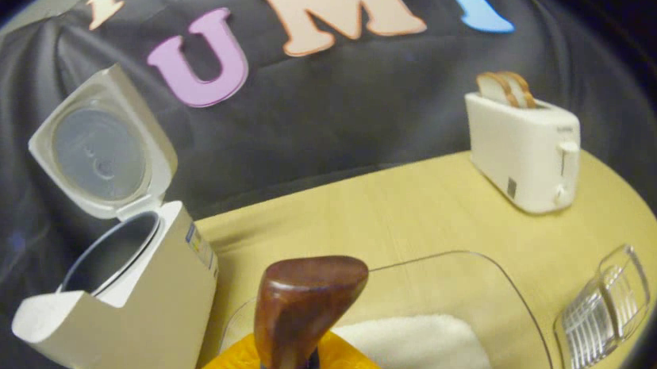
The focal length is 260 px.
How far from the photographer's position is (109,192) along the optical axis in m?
0.28

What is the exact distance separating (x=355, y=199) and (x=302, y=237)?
0.14 metres

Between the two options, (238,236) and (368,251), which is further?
(238,236)

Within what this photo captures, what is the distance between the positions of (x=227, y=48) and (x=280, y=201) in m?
0.47

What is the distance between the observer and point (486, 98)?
14.19 inches

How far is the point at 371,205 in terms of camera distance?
0.47 m

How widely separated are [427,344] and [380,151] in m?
0.55

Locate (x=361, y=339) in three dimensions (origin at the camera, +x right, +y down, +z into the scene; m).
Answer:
(0.039, 0.171, 0.211)

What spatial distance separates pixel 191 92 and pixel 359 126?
451mm

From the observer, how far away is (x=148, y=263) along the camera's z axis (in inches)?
7.24

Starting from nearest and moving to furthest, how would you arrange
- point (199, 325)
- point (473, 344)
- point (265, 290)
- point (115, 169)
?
point (265, 290) < point (473, 344) < point (199, 325) < point (115, 169)

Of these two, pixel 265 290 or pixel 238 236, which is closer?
pixel 265 290

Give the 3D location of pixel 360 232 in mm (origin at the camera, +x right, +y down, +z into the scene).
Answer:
(53, 85, 405)

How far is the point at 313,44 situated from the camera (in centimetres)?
51.4

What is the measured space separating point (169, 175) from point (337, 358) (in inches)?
12.02

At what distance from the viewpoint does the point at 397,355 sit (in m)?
0.18

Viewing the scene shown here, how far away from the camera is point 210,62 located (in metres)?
0.54

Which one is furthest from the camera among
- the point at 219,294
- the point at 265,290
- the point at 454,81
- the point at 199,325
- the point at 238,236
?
the point at 454,81

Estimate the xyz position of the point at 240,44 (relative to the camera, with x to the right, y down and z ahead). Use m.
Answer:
(-0.193, -0.406, 0.516)

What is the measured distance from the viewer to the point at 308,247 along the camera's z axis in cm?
40.2

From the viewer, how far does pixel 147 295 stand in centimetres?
16.4

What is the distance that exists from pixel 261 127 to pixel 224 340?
55.2cm

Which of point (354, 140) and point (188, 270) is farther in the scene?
point (354, 140)
